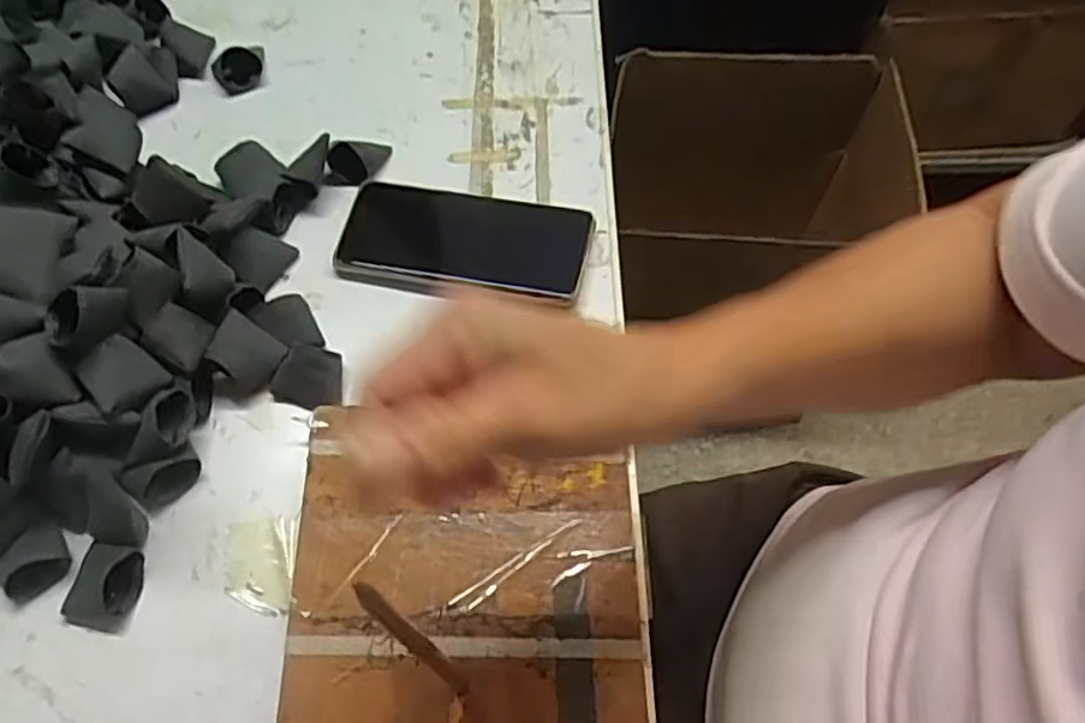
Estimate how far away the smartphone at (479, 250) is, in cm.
47.4
